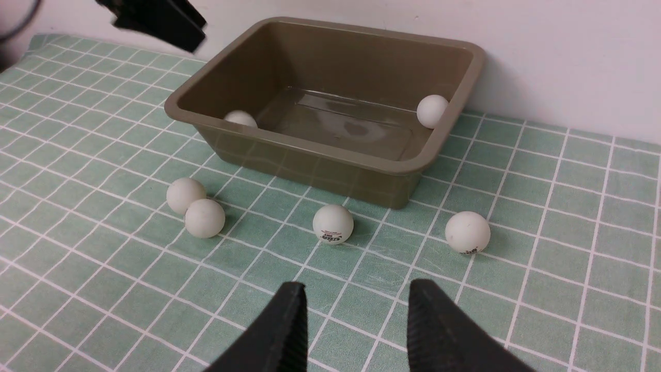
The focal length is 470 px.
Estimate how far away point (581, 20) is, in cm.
47.1
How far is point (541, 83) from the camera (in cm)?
53.7
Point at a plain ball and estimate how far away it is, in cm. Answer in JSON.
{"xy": [467, 228], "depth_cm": 42.4}
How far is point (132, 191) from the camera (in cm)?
55.5
